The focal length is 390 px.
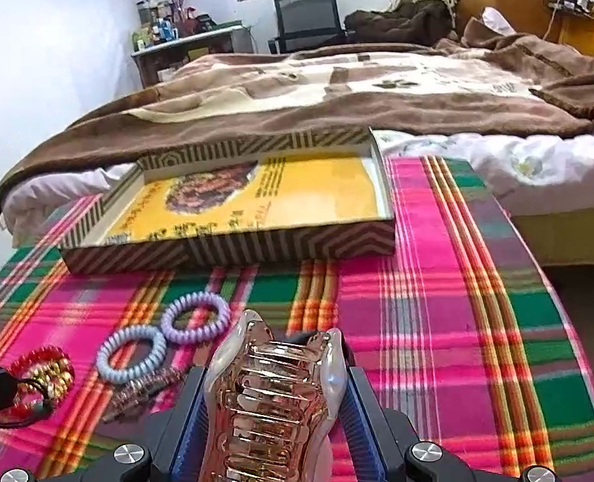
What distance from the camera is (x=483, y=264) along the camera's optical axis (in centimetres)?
29.0

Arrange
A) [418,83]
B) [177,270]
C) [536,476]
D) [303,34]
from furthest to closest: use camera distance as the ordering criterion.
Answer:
[303,34] → [418,83] → [177,270] → [536,476]

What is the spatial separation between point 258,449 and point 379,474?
0.125 ft

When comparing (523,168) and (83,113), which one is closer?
(523,168)

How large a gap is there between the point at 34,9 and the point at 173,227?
1941 mm

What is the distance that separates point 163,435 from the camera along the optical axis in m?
0.075

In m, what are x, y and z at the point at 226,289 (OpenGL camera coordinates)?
(-0.056, -0.038, -0.308)

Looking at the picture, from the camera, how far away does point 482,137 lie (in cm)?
66.9

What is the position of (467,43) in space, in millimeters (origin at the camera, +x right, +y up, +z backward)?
(890, 1038, -1716)

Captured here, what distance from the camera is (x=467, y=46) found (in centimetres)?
171.2

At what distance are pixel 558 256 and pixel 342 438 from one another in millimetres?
691

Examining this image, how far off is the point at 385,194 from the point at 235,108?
726 mm

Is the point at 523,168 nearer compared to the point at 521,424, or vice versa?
the point at 521,424

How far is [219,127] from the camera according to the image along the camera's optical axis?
843 millimetres

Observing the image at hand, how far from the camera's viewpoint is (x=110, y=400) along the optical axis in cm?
22.3

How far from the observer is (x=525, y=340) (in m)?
0.219

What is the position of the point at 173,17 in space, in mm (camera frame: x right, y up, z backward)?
(-867, 1672, -2456)

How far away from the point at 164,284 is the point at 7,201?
730mm

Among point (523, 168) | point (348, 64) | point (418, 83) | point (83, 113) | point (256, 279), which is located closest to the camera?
point (256, 279)

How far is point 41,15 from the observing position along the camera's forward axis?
4.770 ft

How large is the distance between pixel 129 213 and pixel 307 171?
22.4 cm

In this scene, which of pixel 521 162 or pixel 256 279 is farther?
pixel 521 162

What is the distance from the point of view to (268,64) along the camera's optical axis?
4.735 feet
